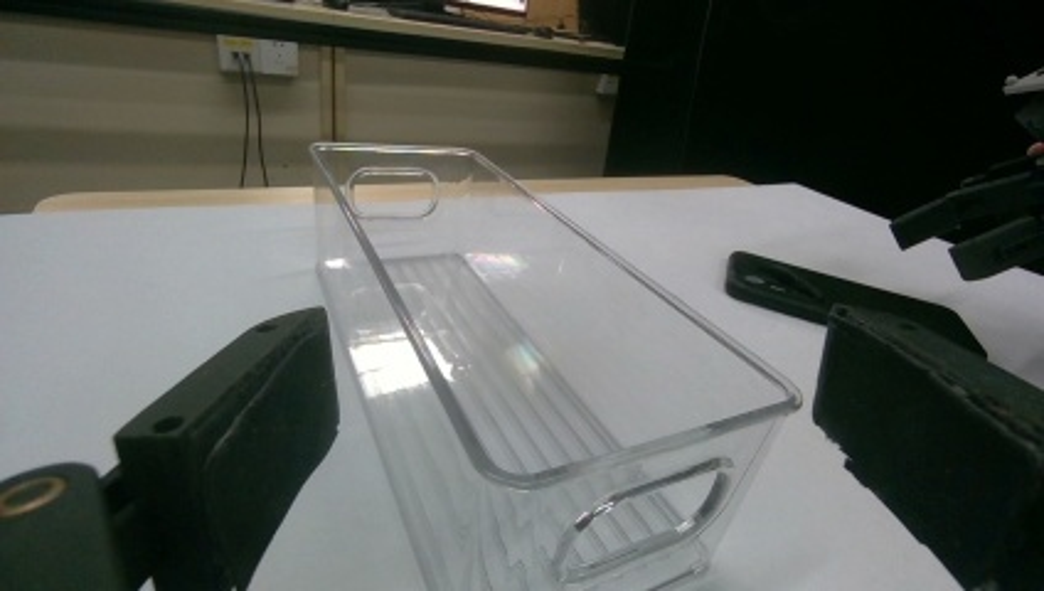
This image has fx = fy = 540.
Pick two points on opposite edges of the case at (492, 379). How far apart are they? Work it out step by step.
Physical size ≈ 12.8 cm
Endpoints: (399, 507), (594, 241)
Apparent size = √((594 - 399)² + (507 - 241)²) = 330 px
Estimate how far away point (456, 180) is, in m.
0.336
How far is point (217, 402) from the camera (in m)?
0.062
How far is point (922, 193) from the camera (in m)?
1.096
